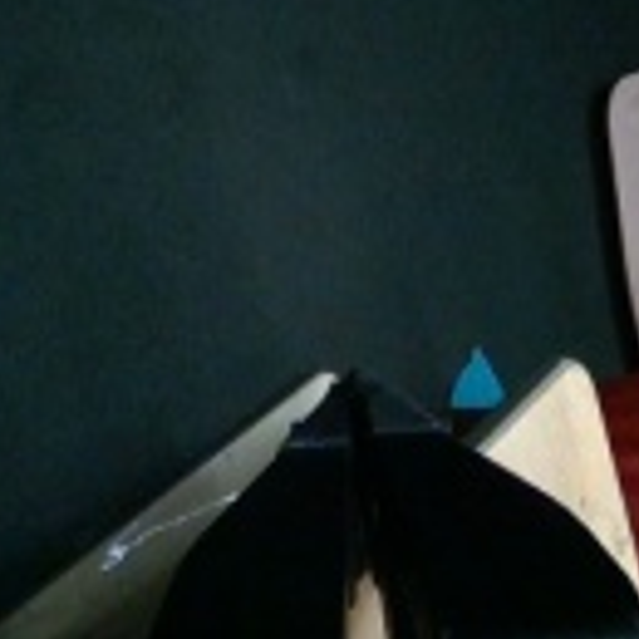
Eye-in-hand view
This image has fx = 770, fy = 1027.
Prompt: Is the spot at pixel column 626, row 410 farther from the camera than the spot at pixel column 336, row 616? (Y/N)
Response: Y

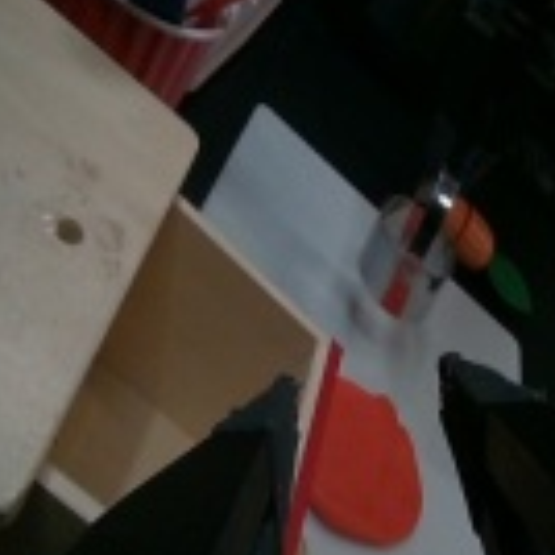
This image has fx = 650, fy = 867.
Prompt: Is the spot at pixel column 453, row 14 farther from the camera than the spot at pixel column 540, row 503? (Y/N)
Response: Y

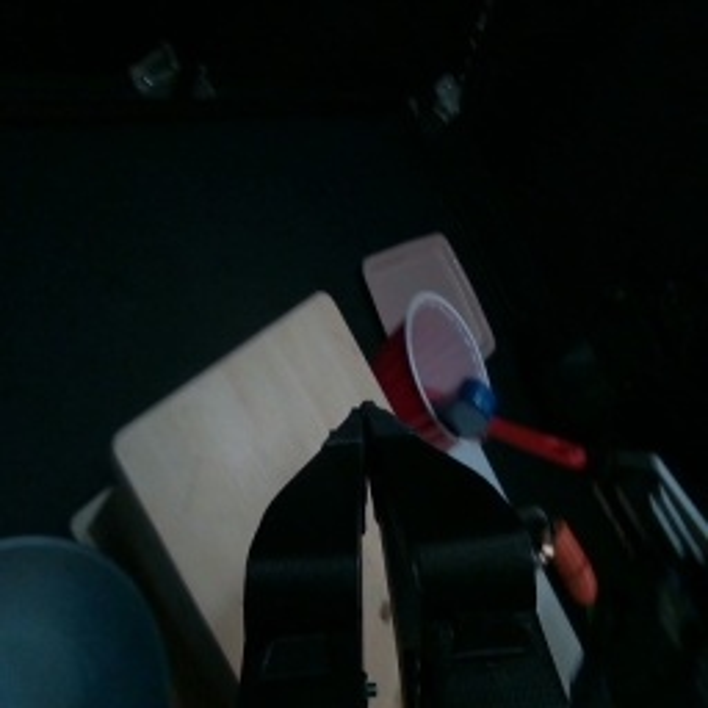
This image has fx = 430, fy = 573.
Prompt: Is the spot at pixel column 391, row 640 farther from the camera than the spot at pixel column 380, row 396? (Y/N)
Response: N

